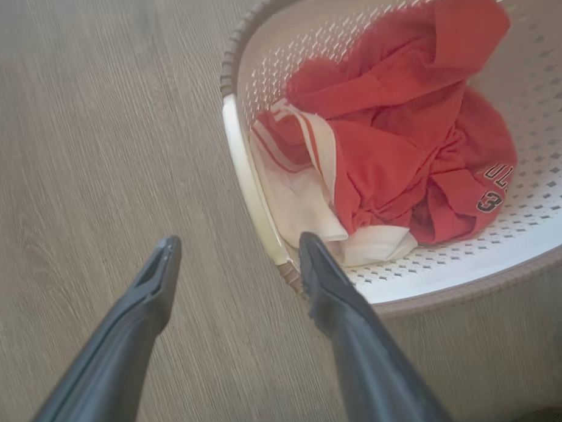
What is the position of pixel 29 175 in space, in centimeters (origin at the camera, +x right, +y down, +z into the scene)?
(-32.1, -4.5, 34.0)

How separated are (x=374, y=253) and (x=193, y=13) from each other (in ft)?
1.172

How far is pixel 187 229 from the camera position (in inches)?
14.14

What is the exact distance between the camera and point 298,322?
0.371 metres

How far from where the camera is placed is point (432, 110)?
0.296m

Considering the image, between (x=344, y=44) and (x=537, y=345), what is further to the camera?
(x=537, y=345)

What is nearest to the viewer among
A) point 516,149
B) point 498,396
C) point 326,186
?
point 326,186

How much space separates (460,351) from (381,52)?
365 millimetres

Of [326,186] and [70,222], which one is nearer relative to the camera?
[326,186]

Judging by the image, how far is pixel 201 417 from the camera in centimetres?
36.3

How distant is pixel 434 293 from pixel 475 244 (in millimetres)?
80

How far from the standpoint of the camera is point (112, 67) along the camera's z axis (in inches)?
13.72

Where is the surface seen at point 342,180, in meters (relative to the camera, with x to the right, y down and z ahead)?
(0.055, -0.028, 0.276)

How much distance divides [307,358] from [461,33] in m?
0.371

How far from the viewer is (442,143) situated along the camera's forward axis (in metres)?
0.313

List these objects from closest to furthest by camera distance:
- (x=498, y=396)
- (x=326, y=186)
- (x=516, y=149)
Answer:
(x=326, y=186), (x=516, y=149), (x=498, y=396)

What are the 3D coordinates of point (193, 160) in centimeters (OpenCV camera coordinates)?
(-10.9, -6.3, 35.9)

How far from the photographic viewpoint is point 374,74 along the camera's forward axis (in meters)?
0.280

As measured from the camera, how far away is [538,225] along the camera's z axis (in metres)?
0.264

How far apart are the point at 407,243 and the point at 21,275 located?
17.93 inches

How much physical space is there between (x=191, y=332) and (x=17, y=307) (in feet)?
0.749

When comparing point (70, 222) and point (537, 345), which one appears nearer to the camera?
point (70, 222)

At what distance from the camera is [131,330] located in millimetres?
68
